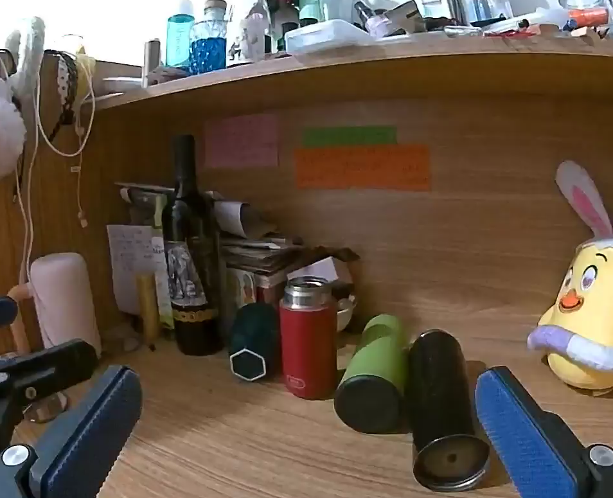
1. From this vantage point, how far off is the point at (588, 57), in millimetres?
238 millimetres
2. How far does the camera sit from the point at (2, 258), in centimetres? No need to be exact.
42 centimetres
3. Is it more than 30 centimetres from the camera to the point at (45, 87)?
Yes
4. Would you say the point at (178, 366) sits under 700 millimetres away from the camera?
Yes
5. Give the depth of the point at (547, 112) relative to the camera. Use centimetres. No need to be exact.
43 centimetres
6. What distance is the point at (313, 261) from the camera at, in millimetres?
556 millimetres
